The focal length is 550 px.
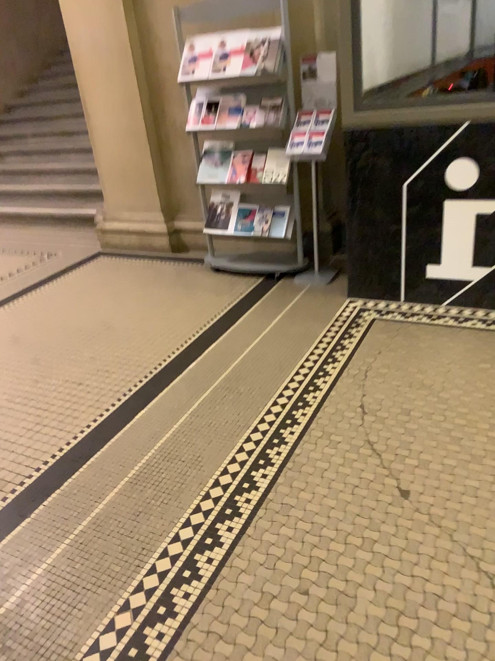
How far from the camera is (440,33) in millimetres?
4254

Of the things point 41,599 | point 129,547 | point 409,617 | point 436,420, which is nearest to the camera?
point 409,617

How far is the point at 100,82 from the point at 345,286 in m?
2.36

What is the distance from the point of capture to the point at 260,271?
363 centimetres

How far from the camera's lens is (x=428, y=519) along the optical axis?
1618 mm

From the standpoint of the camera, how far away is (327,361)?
250 cm

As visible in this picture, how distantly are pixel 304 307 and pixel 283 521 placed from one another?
1.57 metres

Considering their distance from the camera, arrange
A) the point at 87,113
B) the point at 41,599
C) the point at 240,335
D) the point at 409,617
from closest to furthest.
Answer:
the point at 409,617 → the point at 41,599 → the point at 240,335 → the point at 87,113

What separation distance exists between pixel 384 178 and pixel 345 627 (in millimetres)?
2084

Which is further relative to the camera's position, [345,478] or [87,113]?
[87,113]

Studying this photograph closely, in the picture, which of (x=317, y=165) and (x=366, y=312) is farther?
(x=317, y=165)

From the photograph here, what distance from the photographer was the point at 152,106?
3.92 metres

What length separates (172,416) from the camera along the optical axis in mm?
2256

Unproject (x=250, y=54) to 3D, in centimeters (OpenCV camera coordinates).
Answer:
(2, -149, 302)

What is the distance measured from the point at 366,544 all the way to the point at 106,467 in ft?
3.18

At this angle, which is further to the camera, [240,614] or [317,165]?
[317,165]

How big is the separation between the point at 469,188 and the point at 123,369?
1.87m

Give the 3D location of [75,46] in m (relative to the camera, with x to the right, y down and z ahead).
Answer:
(-1.23, -1.98, 3.91)

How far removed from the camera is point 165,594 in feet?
4.88

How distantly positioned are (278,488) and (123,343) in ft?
4.56

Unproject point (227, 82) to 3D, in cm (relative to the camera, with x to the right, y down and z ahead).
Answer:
(-12, -143, 324)

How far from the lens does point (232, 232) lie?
3.56m

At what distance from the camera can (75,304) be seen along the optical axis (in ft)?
11.4
